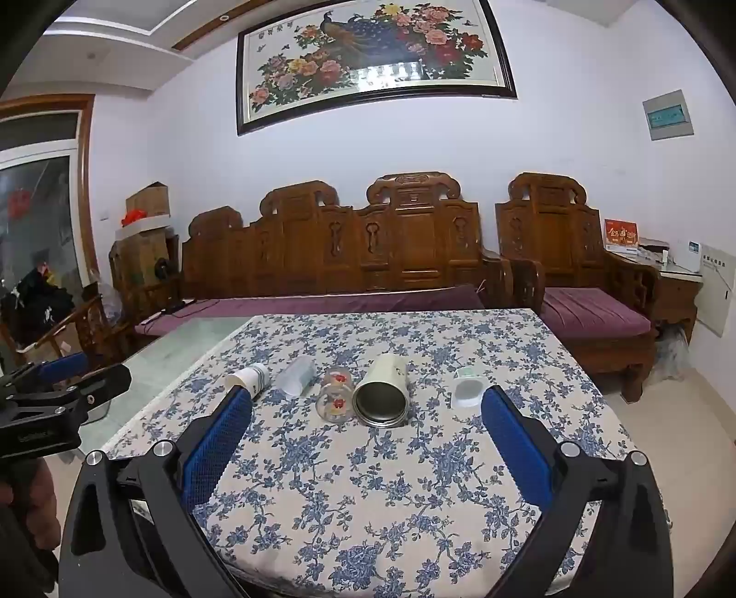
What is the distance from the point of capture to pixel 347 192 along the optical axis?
157.1 cm

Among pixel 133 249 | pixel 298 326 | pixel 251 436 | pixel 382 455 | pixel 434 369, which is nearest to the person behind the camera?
pixel 382 455

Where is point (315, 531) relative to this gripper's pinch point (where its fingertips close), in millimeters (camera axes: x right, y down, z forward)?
(-64, 233, 134)

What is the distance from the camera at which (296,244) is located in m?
1.665

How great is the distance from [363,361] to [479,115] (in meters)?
1.522

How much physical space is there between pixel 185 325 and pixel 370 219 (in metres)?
1.113

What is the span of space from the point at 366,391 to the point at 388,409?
4.7 centimetres

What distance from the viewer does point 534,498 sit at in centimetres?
6.0

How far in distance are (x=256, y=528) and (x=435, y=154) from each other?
170.1 centimetres

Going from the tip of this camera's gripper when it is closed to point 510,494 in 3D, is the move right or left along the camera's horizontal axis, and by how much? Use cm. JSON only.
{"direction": "right", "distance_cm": 18.6}

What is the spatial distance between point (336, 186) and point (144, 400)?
4.830ft

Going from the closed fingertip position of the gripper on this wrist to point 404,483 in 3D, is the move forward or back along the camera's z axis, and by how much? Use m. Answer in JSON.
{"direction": "forward", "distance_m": 0.200}

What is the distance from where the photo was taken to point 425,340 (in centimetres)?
72.3

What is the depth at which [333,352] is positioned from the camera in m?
0.710

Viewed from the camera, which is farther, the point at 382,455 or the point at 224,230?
the point at 224,230

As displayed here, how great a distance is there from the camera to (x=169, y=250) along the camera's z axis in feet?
6.290

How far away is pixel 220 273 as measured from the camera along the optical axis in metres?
1.825

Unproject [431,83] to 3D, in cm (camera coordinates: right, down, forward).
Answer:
(38.0, -132.6, 122.8)

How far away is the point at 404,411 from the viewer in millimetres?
430

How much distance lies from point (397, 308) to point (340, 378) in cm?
82.1

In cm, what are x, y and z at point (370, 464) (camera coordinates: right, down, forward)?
(0.6, 22.4, 36.9)

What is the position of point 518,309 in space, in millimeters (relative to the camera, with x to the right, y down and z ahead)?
(501, -1, 840)

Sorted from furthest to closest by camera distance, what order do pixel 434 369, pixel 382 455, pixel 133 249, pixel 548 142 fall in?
1. pixel 133 249
2. pixel 548 142
3. pixel 434 369
4. pixel 382 455

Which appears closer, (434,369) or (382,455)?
(382,455)

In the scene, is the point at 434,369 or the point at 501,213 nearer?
the point at 434,369

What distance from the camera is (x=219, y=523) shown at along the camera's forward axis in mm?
259

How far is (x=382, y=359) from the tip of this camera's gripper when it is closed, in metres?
0.391
